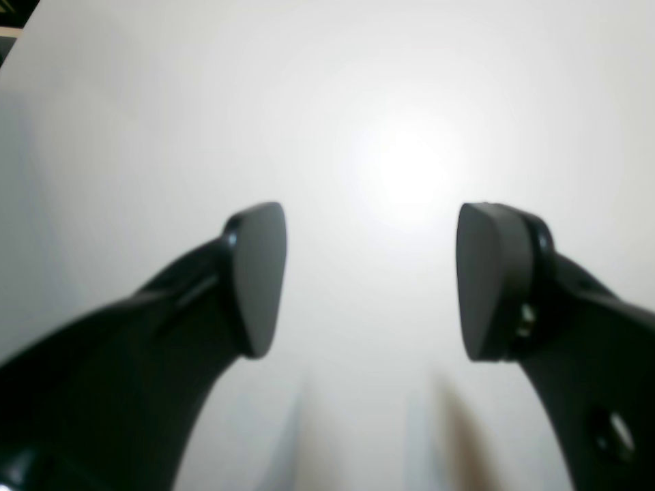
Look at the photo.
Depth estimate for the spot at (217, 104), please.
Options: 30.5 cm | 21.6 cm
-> 30.5 cm
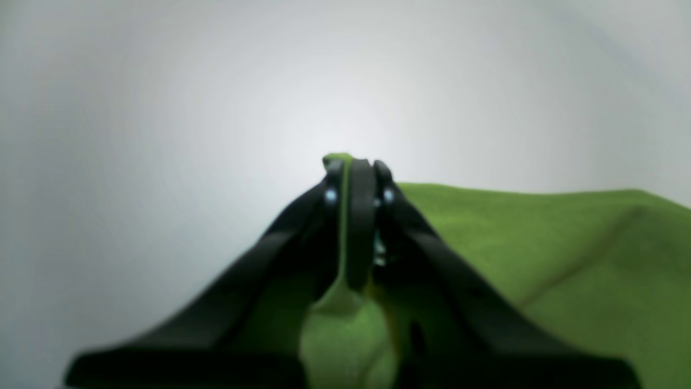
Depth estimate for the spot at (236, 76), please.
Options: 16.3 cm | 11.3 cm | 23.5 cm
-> 16.3 cm
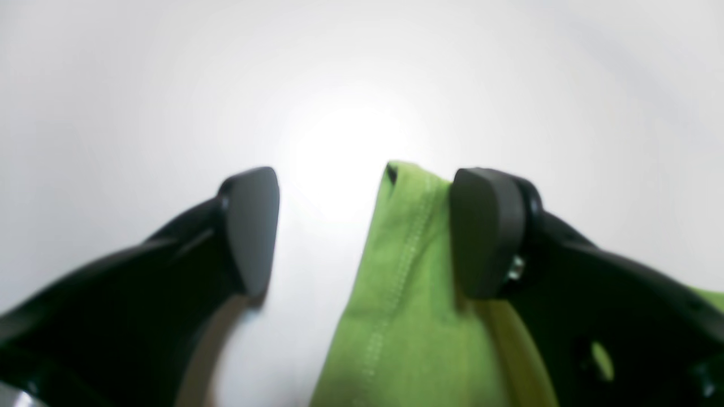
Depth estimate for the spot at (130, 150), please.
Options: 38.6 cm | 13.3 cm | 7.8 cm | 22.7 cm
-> 13.3 cm
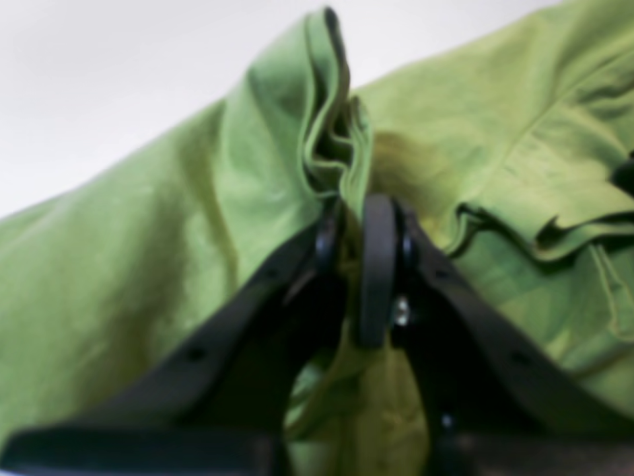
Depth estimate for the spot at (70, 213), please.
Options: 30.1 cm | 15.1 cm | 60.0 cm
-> 15.1 cm
